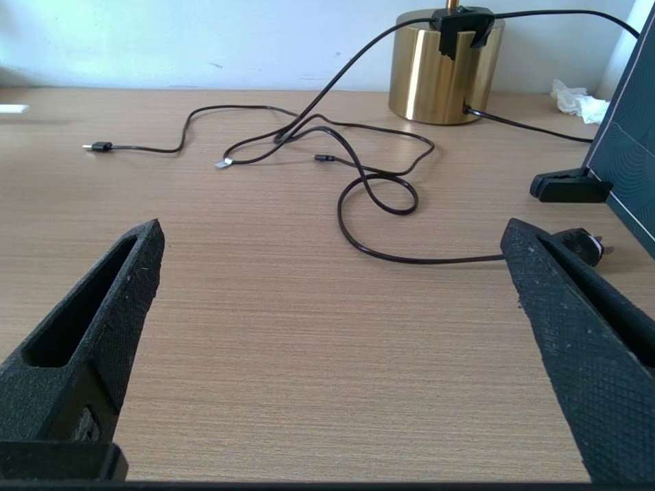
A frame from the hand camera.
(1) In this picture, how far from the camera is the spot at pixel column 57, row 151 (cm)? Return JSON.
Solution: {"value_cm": 45.9}
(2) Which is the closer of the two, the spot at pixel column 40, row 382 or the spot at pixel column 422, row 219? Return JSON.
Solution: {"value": "spot at pixel column 40, row 382"}
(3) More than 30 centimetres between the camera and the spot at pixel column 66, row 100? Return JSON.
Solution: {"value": true}
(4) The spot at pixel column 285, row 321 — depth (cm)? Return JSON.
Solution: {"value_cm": 28.8}
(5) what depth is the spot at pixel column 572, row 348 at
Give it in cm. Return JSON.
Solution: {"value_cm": 9.3}
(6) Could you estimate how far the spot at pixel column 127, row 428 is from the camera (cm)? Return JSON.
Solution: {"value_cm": 22.6}
